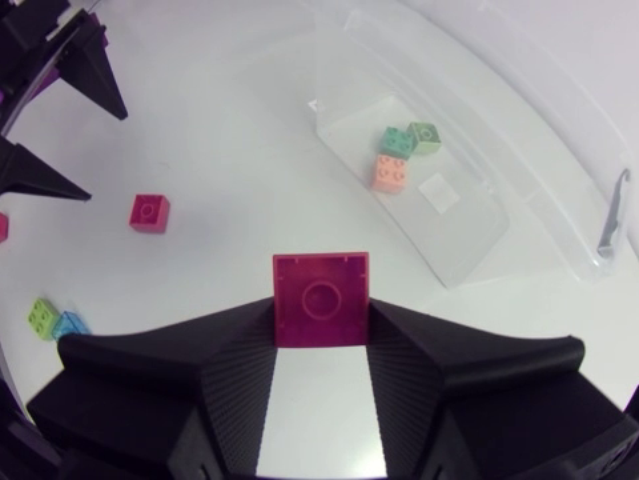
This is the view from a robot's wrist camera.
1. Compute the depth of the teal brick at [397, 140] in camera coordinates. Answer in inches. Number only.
12.3
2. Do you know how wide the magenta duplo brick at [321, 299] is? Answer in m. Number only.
0.031
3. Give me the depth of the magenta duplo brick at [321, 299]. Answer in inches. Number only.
3.9
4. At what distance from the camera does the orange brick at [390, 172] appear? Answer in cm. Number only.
29.4
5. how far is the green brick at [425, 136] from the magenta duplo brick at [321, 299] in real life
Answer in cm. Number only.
27.9
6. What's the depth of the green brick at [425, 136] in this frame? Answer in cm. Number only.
32.1
